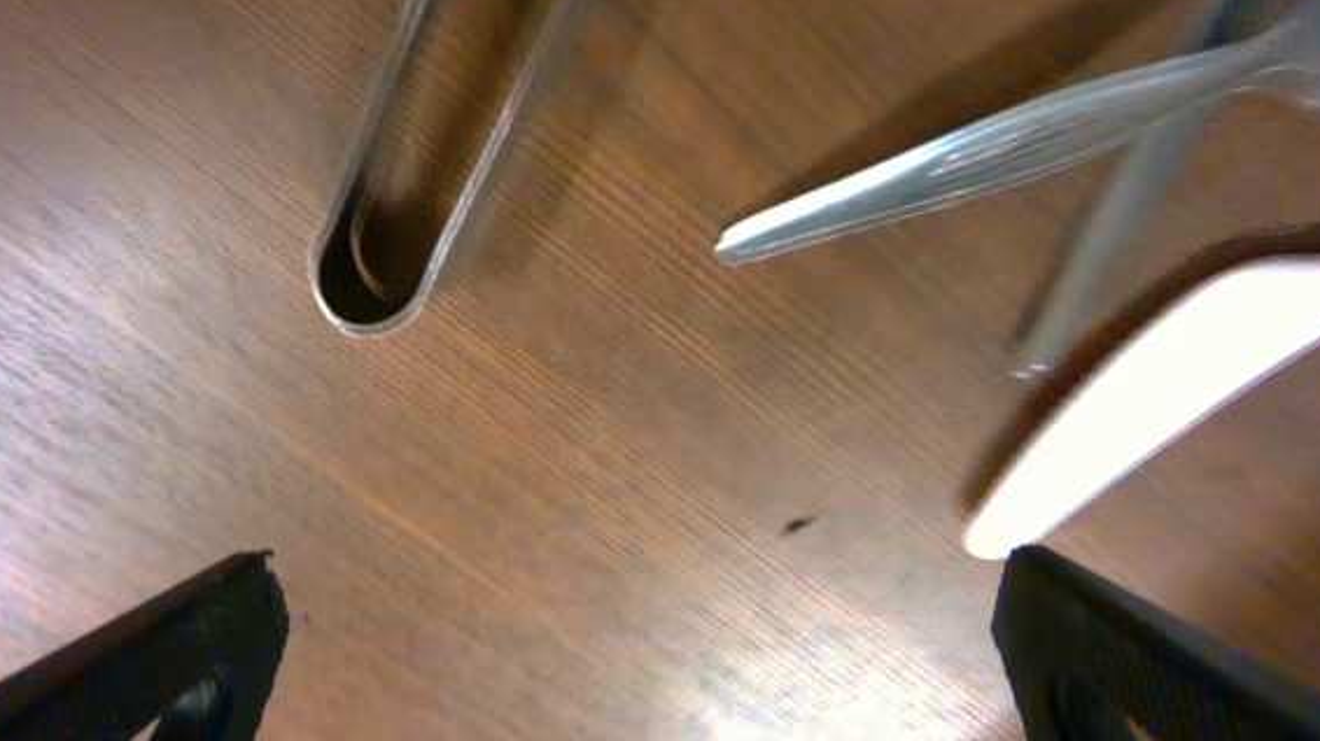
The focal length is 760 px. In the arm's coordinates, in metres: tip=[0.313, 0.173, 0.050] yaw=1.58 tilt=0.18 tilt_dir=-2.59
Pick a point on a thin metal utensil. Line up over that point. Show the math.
Thin metal utensil: at (367, 311)
Going straight down, the gripper lands at: (671, 394)
Gap right in the image: about -0.064 m
Gap up in the image: about 0.016 m
Image right, in the arm's axes = (cos(yaw), sin(yaw)) = (cos(1.58), sin(1.58)) = (-0.009, 1.000)
Image up, in the arm's axes = (-sin(yaw), cos(yaw)) = (-1.000, -0.009)
Move = gap right * image right + gap up * image up = -0.064 * (-0.009, 1.000) + 0.016 * (-1.000, -0.009) = (-0.015, -0.064) m
New position = tip + move = (0.313, 0.173) + (-0.015, -0.064) = (0.298, 0.109) m
Distance to move = sqrt((-0.015)^2 + (-0.064)^2) = 0.066 m
Lined up before moving (within 0.02 m)? 0.066 >= 0.02, so no
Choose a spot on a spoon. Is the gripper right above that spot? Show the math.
Spoon: at (1314, 61)
Going straight down, the gripper lands at: (671, 394)
Gap right in the image: about 0.108 m
Gap up in the image: about 0.067 m
Image right, in the arm's axes = (cos(yaw), sin(yaw)) = (cos(1.58), sin(1.58)) = (-0.009, 1.000)
Image up, in the arm's axes = (-sin(yaw), cos(yaw)) = (-1.000, -0.009)
Move = gap right * image right + gap up * image up = 0.108 * (-0.009, 1.000) + 0.067 * (-1.000, -0.009) = (-0.068, 0.107) m
New position = tip + move = (0.313, 0.173) + (-0.068, 0.107) = (0.245, 0.280) m
Distance to move = sqrt((-0.068)^2 + 0.107^2) = 0.127 m
Lined up (within 0.02 m)? 0.127 >= 0.02, so no
